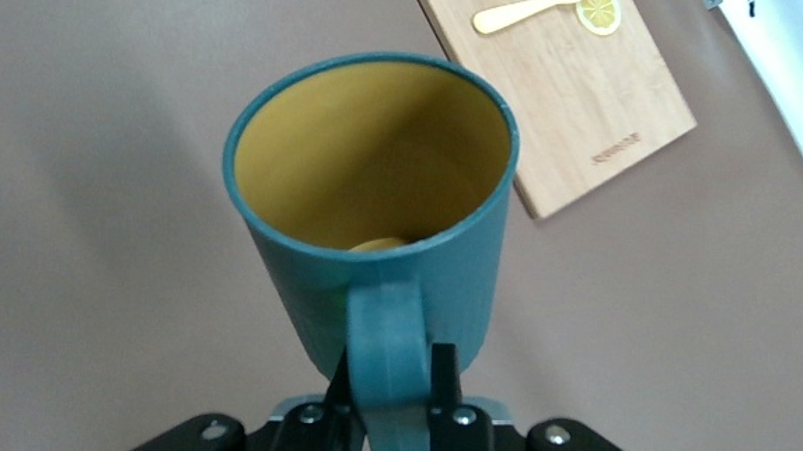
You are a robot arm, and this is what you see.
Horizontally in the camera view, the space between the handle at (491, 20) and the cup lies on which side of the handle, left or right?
Left.
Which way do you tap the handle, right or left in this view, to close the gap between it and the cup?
Left.
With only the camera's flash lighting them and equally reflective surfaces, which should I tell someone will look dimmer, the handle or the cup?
The handle.
